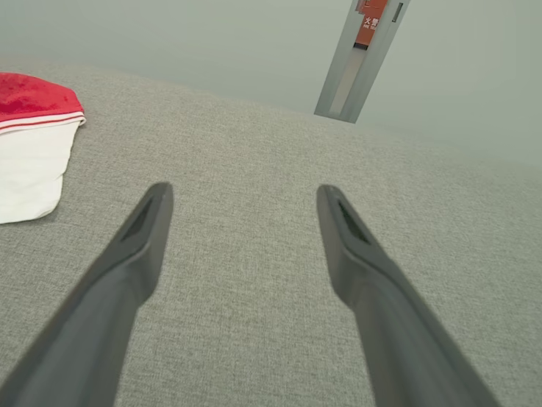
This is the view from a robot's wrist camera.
**By what amount is pixel <19, 50> deeper than pixel <278, 112>?**
How much farther pixel <19, 50> is than pixel <278, 112> from the camera: 21.2cm.

**Guess how far pixel <415, 143> is from the lens.**
From the lens, pixel <415, 143> is about 48.7cm away.

**Answer this for the image: pixel <326, 48> closer to the camera than pixel <144, 139>?**
no

